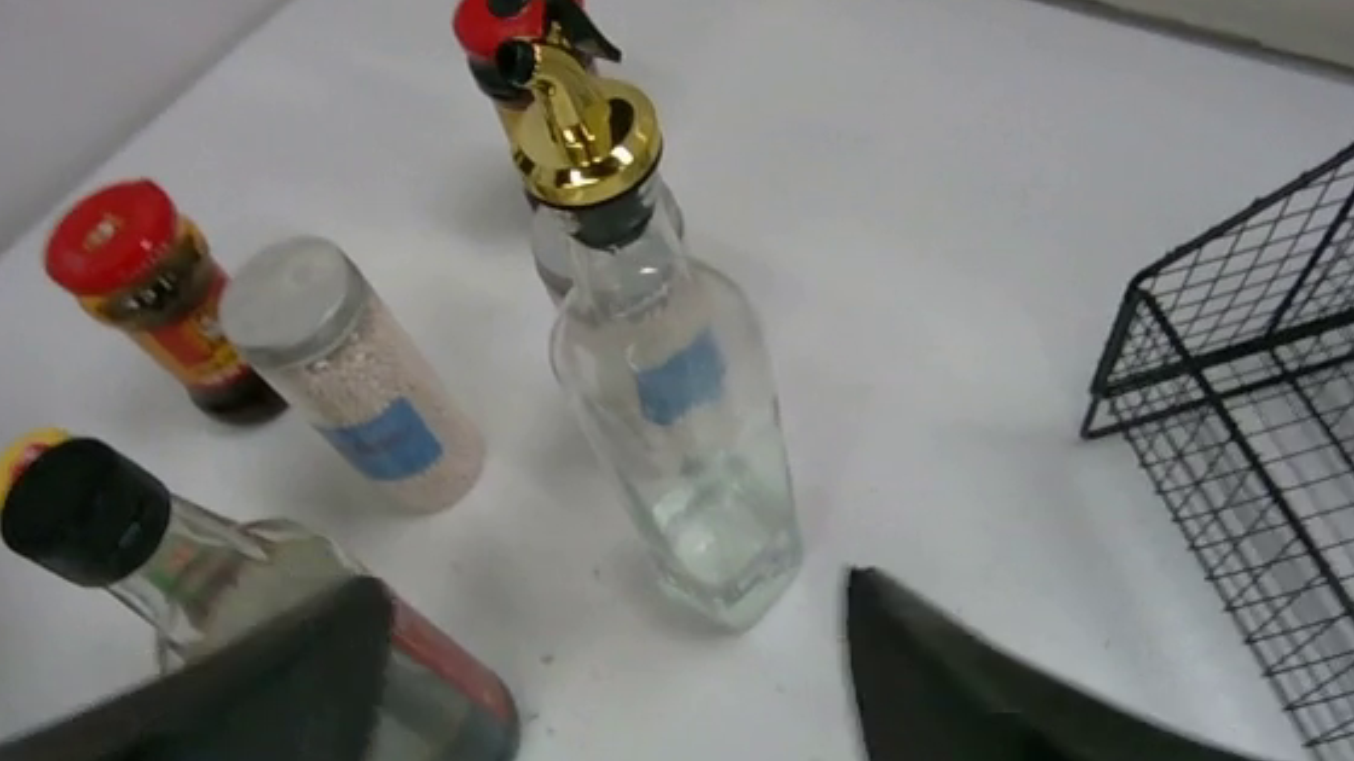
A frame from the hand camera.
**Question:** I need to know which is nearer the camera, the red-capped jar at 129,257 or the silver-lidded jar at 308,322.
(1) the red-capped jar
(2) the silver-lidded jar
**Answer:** (2) the silver-lidded jar

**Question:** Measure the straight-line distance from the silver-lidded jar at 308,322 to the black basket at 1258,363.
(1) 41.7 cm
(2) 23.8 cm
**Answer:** (1) 41.7 cm

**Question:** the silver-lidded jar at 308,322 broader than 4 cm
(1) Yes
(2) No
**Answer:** (1) Yes

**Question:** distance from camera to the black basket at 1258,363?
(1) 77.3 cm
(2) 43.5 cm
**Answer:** (2) 43.5 cm

